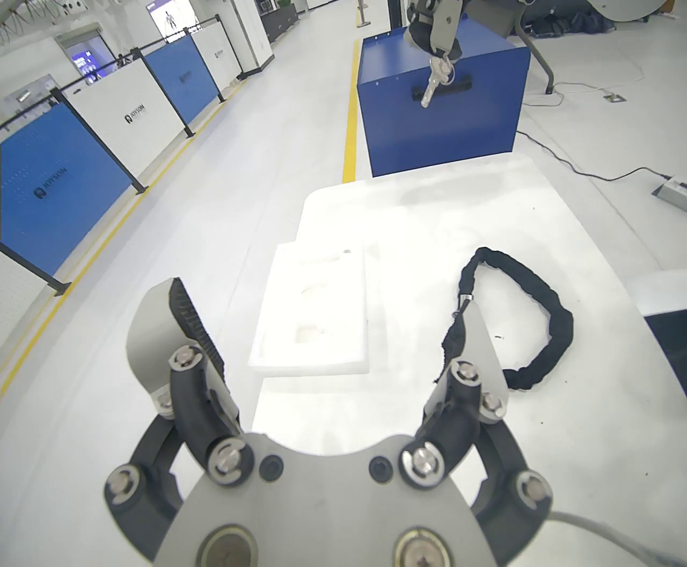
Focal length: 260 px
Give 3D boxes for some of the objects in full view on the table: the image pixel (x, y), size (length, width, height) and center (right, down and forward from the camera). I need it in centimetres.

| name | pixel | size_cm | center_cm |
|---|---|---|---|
| white foam tray | [313, 320] | [29.4, 19.6, 4.1] | [-5.4, 3.1, 49.5] |

